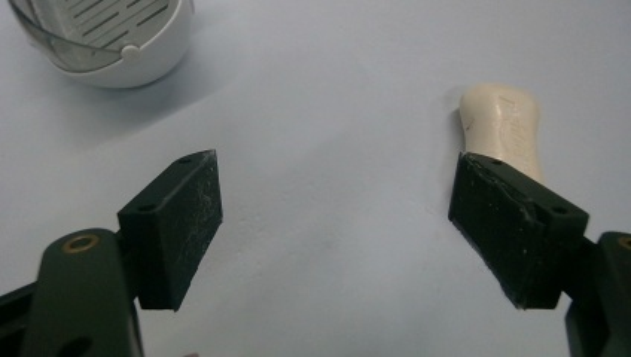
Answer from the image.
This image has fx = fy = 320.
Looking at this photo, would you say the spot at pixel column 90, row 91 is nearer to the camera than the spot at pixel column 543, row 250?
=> no
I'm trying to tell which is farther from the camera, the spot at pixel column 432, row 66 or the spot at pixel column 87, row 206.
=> spot at pixel column 432, row 66
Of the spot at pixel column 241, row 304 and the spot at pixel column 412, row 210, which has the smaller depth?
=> spot at pixel column 241, row 304
